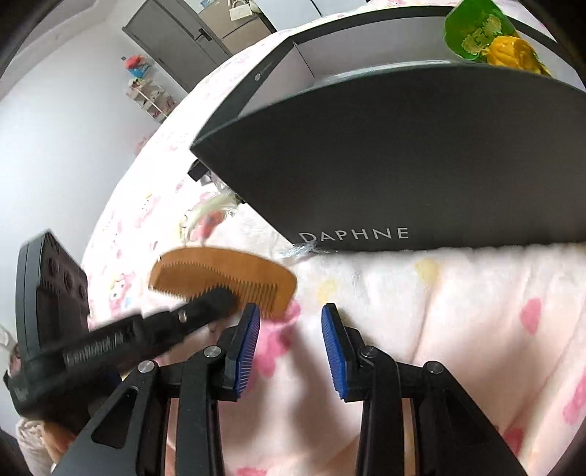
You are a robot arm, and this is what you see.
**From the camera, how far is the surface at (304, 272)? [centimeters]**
15.5

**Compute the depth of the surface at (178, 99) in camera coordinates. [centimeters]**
210.8

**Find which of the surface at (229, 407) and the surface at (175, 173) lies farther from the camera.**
surface at (175, 173)

